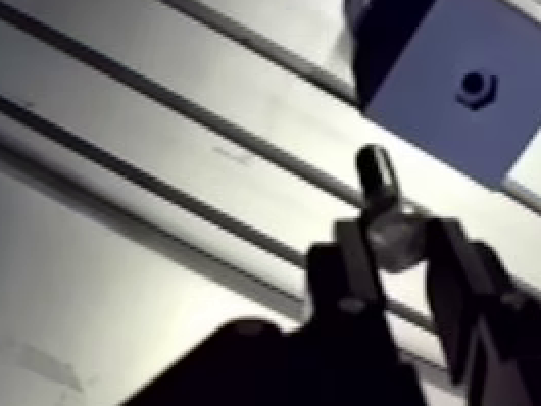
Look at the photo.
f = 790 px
For this image, is the blue block at pixel (460, 68) less than 10cm away from the camera? No.
For this image, is the slotted table at pixel (11, 5) less than 70cm away from the camera? Yes.
For this image, is point (515, 200) less than 90cm away from the camera? Yes.
For this image, is point (152, 362) less than 100cm away from the camera? Yes.
For this image, is point (264, 241) less than 80cm away from the camera? Yes.
